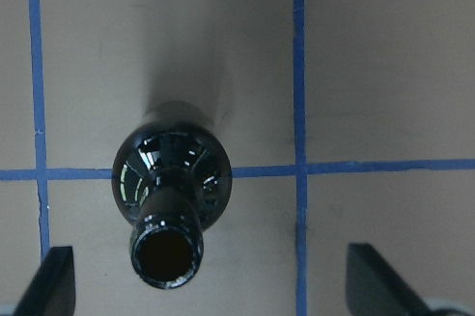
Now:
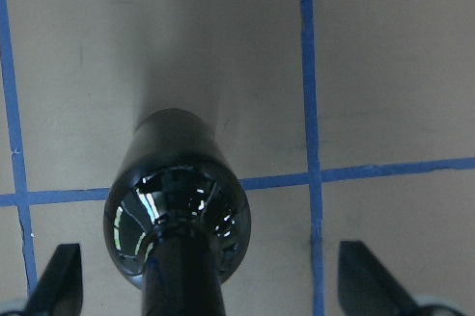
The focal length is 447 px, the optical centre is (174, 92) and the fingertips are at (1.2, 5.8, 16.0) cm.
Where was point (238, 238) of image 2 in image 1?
[219, 197]
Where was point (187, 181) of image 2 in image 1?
[182, 144]
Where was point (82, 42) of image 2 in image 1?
[102, 39]
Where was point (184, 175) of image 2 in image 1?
[180, 140]
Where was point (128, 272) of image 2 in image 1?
[133, 218]
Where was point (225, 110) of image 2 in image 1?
[223, 104]
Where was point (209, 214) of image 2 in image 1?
[197, 169]
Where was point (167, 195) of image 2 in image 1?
[164, 153]
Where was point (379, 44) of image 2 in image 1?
[363, 53]
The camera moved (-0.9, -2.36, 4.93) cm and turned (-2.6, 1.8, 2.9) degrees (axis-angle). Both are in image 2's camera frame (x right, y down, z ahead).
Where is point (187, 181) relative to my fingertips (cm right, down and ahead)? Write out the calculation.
In image 1: (182, 144)
Lens distortion: small
Without the rotation = (182, 144) rotated by (2.6, -1.8, -2.9) degrees = (170, 123)
Parallax in y = 123 - 181 = -58 px
Pixels from centre = 123 - 92 = 31 px
Depth = (focal length · move down - pixels from centre · move ahead) / parallax = (447 · (-2.36) - 31 · 4.93) / (-58) = (-1054.92 - 152.83) / (-58) = -1207.75 / (-58) = 20.8 cm
Right of the camera = (x - centre x) · depth / focal length = (187 - 174) · 20.8 / 447 = 0.6 cm
Down from the camera = (y - centre y) · depth / focal length = (181 - 92) · 20.8 / 447 = 4.1 cm
Offset = (right, down, depth) - fingertips = (0.6, 4.1, 20.8) - (1.2, 5.8, 16.0) = (-0.6, -1.7, 4.8) cm
Between the fingers? no
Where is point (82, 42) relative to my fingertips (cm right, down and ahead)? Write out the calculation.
In image 1: (102, 39)
Lens distortion: small
Without the rotation = (102, 39) rotated by (2.6, -1.8, -2.9) degrees = (84, 22)
Parallax in y = 22 - 42 = -20 px
Pixels from centre = 22 - 92 = -70 px
Depth = (focal length · move down - pixels from centre · move ahead) / parallax = (447 · (-2.36) - (-70) · 4.93) / (-20) = (-1054.92 - (-345.1)) / (-20) = -709.82 / (-20) = 35.5 cm
Right of the camera = (x - centre x) · depth / focal length = (82 - 174) · 35.5 / 447 = -7.3 cm
Down from the camera = (y - centre y) · depth / focal length = (42 - 92) · 35.5 / 447 = -4.0 cm
Offset = (right, down, depth) - fingertips = (-7.3, -4.0, 35.5) - (1.2, 5.8, 16.0) = (-8.5, -9.8, 19.5) cm
Between the fingers? no
